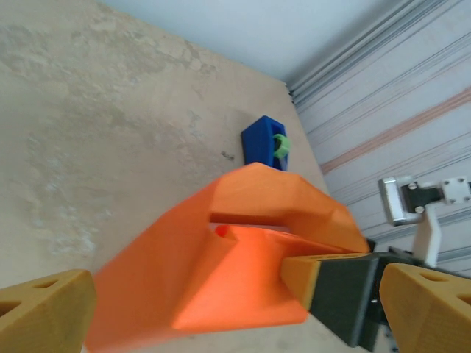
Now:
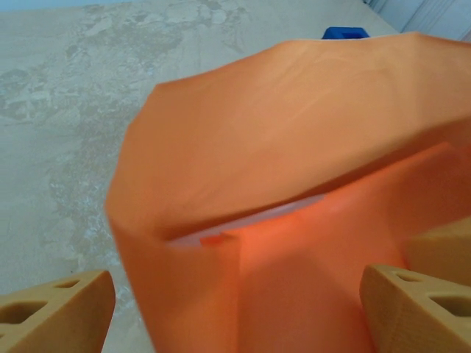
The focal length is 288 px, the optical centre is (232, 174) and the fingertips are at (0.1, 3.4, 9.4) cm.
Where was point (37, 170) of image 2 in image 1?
[20, 121]
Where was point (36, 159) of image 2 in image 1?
[21, 111]
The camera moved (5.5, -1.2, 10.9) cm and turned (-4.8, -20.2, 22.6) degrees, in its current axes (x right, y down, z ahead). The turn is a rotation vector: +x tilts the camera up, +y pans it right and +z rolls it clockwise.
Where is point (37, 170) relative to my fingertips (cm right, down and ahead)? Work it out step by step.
Same point in image 1: (20, 121)
Lens distortion: small
Corrected for the turn = (20, 121) rotated by (4.8, 20.2, -22.6) degrees = (138, 162)
Disparity in x = 138 - 37 = 101 px
Pixels from centre = 138 - 232 = -94 px
Depth = (focal length * move right - pixels from centre * move ahead) / disparity = (288 * 5.5 - (-94) * 10.9) / 101 = (1584 - (-1024.6)) / 101 = 2608.6 / 101 = 25.8 cm
Right of the camera ~ -17.7 cm
Down from the camera ~ -0.3 cm
Offset = (right, down, depth) - fingertips = (-17.7, -0.3, 25.8) - (0.1, 3.4, 9.4) = (-17.8, -3.7, 16.4) cm
Would the fingertips close on that exact spot? no
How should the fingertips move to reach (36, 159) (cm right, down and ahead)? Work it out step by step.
Same point in image 1: (21, 111)
Lens distortion: small
Corrected for the turn = (21, 111) rotated by (4.8, 20.2, -22.6) degrees = (136, 154)
Disparity in x = 136 - 36 = 100 px
Pixels from centre = 136 - 232 = -96 px
Depth = (focal length * move right - pixels from centre * move ahead) / disparity = (288 * 5.5 - (-96) * 10.9) / 100 = (1584 - (-1046.4)) / 100 = 2630.4 / 100 = 26.3 cm
Right of the camera ~ -18.2 cm
Down from the camera ~ -1.4 cm
Offset = (right, down, depth) - fingertips = (-18.2, -1.4, 26.3) - (0.1, 3.4, 9.4) = (-18.3, -4.8, 16.9) cm
Would the fingertips close on that exact spot? no
